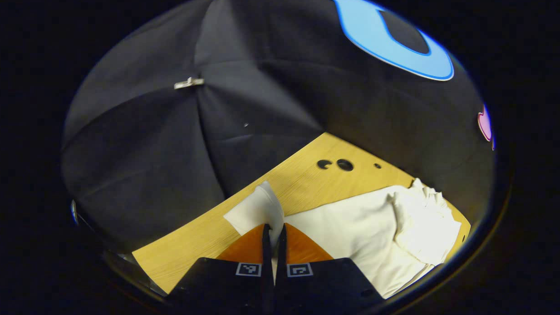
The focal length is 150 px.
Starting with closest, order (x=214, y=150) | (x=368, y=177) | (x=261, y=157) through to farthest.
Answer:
1. (x=368, y=177)
2. (x=214, y=150)
3. (x=261, y=157)

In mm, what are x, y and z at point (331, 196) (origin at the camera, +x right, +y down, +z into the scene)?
(118, 99, 301)

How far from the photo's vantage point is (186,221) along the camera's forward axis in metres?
0.596

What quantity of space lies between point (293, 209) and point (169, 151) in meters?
0.497

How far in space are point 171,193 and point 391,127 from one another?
86.0cm

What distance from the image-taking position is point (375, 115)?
32.1 cm

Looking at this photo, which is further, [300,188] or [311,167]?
[311,167]

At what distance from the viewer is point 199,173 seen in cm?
54.1

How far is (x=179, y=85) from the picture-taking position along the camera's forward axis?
0.340 meters

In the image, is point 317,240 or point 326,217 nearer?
point 317,240

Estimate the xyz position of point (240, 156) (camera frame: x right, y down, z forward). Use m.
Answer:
(-0.165, -0.006, 0.594)

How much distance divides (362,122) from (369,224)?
1.027ft

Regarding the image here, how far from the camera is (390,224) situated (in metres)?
0.214

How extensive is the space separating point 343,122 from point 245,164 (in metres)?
0.439

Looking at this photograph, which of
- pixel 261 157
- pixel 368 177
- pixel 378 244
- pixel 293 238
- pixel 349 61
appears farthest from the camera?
pixel 261 157

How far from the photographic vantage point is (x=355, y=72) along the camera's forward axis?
10.52 inches

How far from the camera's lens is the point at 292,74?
382 millimetres

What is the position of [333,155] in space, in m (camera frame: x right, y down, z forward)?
(0.165, -0.009, 0.427)

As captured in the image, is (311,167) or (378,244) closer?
(378,244)

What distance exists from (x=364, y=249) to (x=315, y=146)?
370 millimetres

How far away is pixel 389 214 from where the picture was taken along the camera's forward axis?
23.7 cm

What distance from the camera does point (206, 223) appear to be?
228 mm

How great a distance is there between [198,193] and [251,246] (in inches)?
23.95
